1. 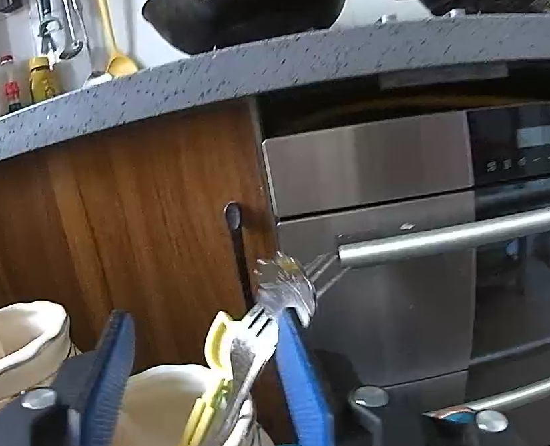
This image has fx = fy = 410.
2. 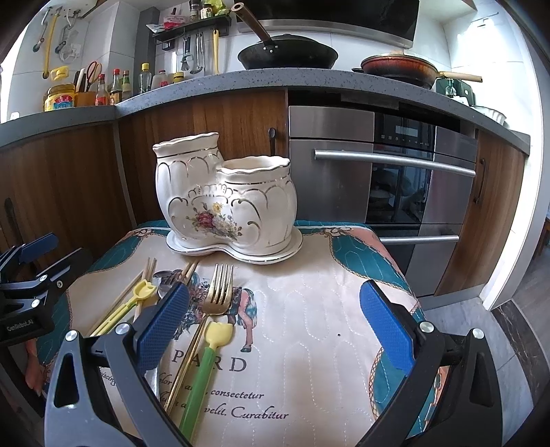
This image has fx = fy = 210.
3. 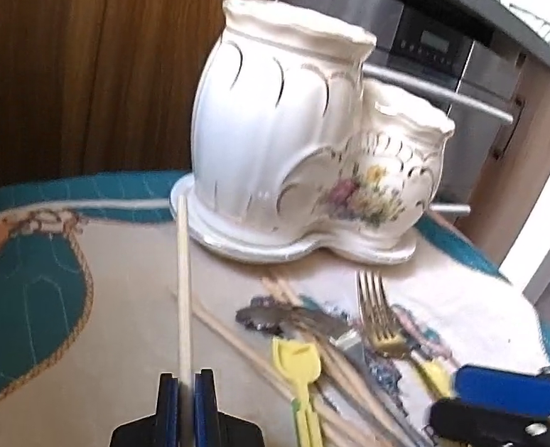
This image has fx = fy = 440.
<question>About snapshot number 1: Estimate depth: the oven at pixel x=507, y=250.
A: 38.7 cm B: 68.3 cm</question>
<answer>A</answer>
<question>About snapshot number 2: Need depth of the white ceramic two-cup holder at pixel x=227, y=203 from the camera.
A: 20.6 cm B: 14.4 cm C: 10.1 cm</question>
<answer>A</answer>
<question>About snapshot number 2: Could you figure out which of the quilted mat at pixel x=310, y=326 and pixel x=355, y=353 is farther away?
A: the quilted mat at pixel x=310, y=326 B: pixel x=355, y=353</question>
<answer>A</answer>
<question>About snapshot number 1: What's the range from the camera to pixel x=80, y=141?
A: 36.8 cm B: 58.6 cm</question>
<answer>A</answer>
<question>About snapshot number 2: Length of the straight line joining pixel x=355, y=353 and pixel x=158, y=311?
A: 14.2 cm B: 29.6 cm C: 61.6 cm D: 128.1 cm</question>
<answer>A</answer>
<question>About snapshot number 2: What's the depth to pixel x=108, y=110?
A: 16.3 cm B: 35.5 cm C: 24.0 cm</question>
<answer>B</answer>
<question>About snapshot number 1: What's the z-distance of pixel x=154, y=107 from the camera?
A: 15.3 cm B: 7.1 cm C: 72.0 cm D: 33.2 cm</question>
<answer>D</answer>
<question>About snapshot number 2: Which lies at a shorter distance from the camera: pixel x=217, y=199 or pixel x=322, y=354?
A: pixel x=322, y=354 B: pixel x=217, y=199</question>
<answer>A</answer>
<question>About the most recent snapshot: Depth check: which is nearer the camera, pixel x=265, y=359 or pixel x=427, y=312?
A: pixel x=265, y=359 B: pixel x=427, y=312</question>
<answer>A</answer>
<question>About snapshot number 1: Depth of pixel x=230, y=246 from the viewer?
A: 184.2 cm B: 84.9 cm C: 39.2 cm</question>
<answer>C</answer>
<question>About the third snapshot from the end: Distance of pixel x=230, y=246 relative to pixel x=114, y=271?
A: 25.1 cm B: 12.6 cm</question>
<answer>B</answer>
